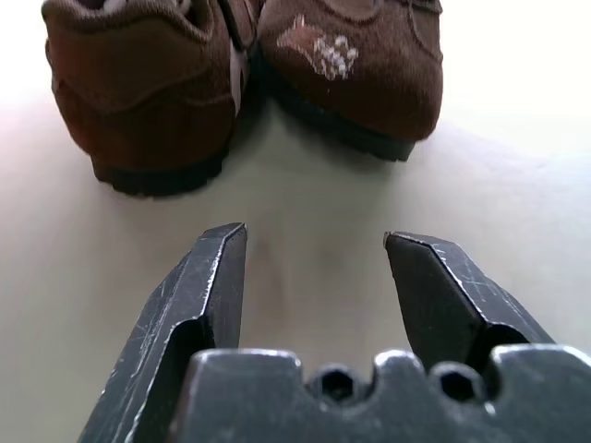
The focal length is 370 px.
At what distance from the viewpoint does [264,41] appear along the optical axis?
0.144m

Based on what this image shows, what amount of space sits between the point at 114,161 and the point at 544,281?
0.176 m

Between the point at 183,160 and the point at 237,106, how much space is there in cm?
3.1

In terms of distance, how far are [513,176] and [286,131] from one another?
110 mm

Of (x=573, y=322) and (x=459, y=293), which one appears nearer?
(x=459, y=293)

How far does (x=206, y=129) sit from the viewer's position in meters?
0.136

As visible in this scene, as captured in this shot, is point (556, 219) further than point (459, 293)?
Yes

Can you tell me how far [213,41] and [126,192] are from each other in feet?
0.233

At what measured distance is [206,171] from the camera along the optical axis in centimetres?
15.2

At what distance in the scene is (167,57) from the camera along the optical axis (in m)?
0.108

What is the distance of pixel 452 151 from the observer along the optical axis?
0.176 m

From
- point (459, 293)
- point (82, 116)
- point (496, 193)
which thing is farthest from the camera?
point (496, 193)

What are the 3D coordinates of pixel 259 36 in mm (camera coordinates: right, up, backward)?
(-13, 76, -149)

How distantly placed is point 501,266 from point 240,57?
136mm

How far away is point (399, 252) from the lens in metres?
0.098

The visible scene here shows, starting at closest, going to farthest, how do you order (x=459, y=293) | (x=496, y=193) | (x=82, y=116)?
(x=459, y=293) < (x=82, y=116) < (x=496, y=193)

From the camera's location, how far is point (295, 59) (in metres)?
0.138

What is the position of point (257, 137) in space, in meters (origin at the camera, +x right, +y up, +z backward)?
(-0.015, 0.038, -0.170)

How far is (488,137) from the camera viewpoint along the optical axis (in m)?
0.181

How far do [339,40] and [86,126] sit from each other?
3.75 inches

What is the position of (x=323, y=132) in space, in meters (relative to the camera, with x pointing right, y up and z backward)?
(0.016, 0.042, -0.174)

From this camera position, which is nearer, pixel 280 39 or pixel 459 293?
pixel 459 293

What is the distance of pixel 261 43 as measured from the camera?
5.81 inches
